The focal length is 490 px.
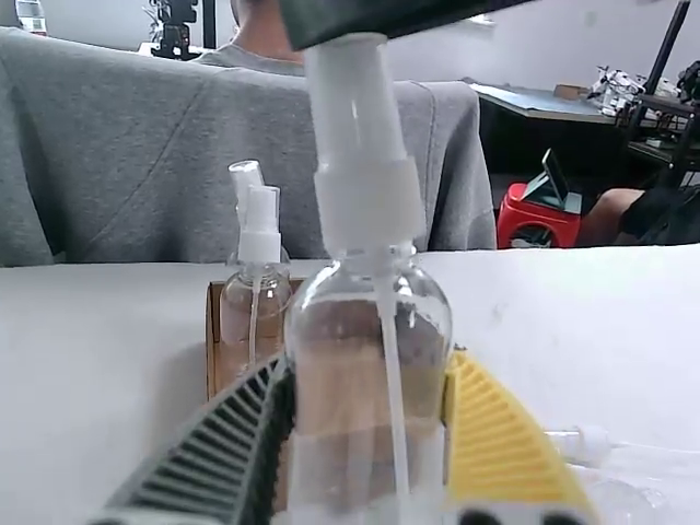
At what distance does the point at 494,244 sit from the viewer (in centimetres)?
58.8

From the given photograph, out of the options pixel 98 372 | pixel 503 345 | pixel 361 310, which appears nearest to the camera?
pixel 361 310

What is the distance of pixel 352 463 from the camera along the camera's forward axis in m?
0.111

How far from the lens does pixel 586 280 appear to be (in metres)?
0.554

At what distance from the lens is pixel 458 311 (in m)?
0.465

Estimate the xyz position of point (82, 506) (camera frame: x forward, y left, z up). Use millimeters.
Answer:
(258, 140, -127)

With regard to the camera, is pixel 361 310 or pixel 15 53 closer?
pixel 361 310

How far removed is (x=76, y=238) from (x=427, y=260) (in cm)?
35.5

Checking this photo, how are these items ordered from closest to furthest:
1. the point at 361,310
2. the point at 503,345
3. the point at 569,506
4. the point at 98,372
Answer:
the point at 569,506
the point at 361,310
the point at 98,372
the point at 503,345

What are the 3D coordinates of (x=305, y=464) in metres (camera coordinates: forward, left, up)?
(0.114, 0.011, -0.046)

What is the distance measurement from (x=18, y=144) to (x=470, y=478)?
0.476m

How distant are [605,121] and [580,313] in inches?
63.33

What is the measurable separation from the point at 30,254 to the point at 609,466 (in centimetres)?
49.6

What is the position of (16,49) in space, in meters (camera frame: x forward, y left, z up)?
(0.399, 0.272, 0.174)

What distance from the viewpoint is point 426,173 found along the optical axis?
516mm

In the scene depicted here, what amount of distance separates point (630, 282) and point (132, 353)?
52.0 cm

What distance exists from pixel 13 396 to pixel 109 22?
1.833m

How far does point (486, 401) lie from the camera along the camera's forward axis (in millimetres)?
104

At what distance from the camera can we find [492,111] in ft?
6.595

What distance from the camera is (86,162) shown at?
434mm

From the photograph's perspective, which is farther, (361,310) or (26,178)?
(26,178)

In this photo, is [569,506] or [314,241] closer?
[569,506]

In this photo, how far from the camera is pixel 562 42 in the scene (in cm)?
236.7
